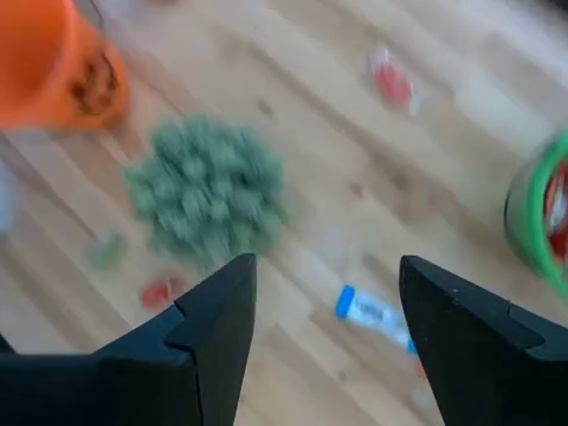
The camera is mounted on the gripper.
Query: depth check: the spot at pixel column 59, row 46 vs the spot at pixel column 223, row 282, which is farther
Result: It would be the spot at pixel column 59, row 46.
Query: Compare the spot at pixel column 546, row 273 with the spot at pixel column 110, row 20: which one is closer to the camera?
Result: Going with the spot at pixel column 546, row 273.
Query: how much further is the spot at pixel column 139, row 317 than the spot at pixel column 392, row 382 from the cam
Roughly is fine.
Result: Around 3 in, I think.
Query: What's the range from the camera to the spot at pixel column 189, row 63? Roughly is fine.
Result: About 19 in from the camera.
